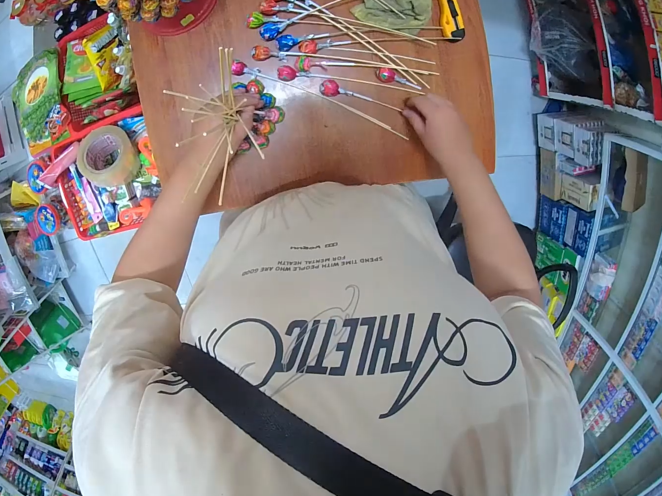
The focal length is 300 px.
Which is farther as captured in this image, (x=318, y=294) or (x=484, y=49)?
(x=484, y=49)

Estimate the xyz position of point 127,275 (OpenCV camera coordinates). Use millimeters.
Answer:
(-249, 34, 310)

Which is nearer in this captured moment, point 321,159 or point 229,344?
point 229,344

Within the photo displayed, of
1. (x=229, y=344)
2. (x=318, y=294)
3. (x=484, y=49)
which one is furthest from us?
(x=484, y=49)

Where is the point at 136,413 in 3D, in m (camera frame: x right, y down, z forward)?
(-0.111, 0.099, 0.130)

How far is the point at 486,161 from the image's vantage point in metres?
0.488

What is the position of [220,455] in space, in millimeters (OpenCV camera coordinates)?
(-53, 108, 121)

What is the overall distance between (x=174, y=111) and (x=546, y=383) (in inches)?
21.61

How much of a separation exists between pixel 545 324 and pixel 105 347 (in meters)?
0.408

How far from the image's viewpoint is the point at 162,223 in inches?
12.75

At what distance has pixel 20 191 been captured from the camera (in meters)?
0.788

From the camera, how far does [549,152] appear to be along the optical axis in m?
1.175

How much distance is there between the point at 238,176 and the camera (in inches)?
17.99

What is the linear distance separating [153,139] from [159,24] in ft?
0.647

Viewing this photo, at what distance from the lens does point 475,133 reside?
465 mm

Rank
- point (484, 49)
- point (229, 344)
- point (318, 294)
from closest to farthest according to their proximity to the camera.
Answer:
point (229, 344)
point (318, 294)
point (484, 49)

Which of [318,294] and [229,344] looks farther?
[318,294]

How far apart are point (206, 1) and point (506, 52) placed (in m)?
1.386

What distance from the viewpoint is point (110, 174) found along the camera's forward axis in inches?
17.61

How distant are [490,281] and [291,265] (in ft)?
0.889

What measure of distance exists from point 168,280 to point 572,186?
1672 millimetres

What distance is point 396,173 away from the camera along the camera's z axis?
491 millimetres

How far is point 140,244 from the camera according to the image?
1.047ft
